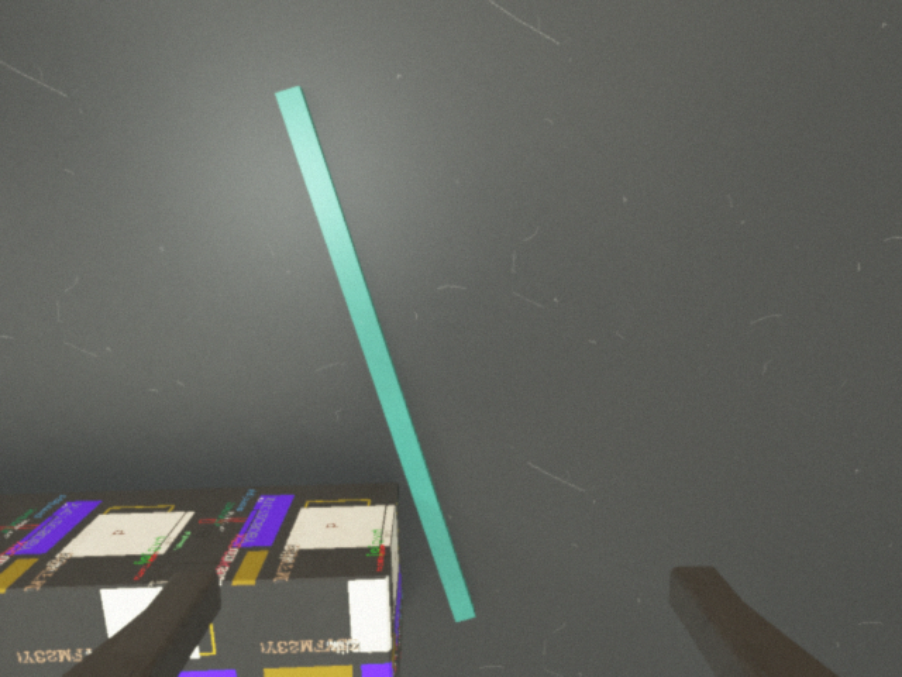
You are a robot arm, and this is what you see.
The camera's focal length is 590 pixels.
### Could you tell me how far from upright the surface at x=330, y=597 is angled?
90°

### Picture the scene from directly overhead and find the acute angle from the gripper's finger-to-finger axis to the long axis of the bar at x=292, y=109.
74°

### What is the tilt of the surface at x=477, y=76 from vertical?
90°

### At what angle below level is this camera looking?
77°

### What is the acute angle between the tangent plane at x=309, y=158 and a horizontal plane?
0°

